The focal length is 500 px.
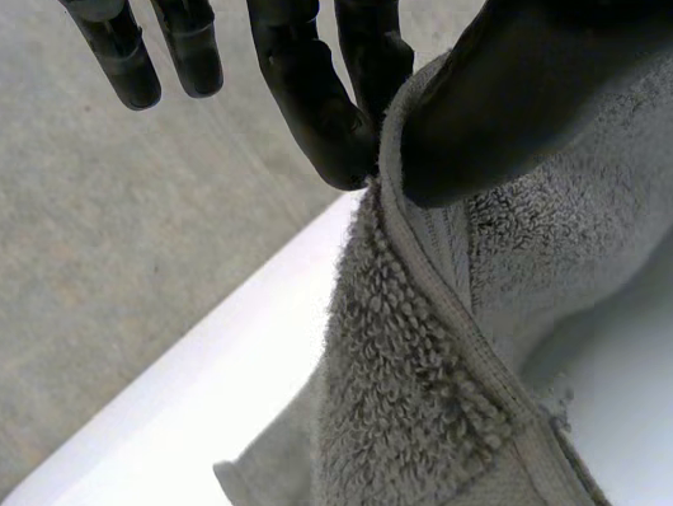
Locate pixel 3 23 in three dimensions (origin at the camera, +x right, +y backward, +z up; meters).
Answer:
(-0.399, -0.597, 0.275)

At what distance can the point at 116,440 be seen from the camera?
0.574 metres

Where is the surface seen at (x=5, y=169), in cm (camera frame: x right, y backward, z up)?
(-40.5, -61.5, 10.2)

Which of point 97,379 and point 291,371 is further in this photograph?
point 97,379

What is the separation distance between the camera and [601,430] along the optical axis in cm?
24.4

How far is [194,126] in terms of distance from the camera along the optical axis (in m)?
0.709

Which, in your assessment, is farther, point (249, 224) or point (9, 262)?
point (249, 224)

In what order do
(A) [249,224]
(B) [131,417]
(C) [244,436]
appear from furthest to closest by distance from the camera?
(A) [249,224] > (B) [131,417] > (C) [244,436]

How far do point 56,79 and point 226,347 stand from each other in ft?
1.312

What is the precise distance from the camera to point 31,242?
0.637m

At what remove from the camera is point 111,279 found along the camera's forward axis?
2.242 ft

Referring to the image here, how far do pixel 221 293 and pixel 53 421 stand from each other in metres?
0.272

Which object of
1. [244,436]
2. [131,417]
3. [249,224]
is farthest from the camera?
[249,224]

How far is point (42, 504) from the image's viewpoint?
560 millimetres

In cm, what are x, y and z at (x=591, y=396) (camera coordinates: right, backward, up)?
(13.4, -25.9, -7.5)

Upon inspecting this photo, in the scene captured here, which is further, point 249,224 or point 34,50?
point 249,224

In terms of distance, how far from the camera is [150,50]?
672mm

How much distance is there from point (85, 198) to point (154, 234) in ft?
0.319

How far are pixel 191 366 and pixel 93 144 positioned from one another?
1.038ft

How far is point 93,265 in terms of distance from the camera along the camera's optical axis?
2.202 ft

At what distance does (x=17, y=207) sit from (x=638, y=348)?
675 mm

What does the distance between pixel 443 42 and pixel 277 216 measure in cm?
44.4

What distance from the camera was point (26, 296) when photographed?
2.105ft
